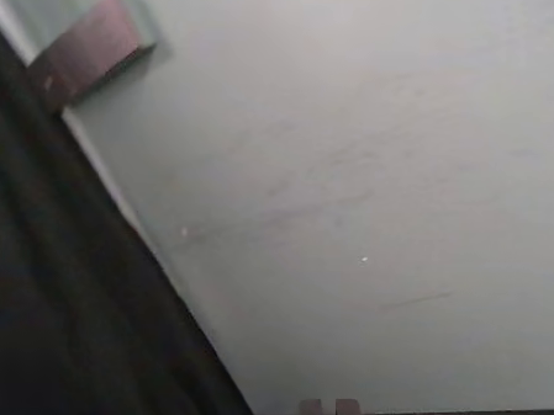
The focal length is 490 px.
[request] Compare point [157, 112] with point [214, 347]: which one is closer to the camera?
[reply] Point [157, 112] is closer.
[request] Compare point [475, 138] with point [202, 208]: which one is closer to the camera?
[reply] Point [475, 138] is closer.
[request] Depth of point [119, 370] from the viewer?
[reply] Roughly 932 millimetres from the viewpoint.
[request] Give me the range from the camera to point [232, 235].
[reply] That's 864 millimetres.
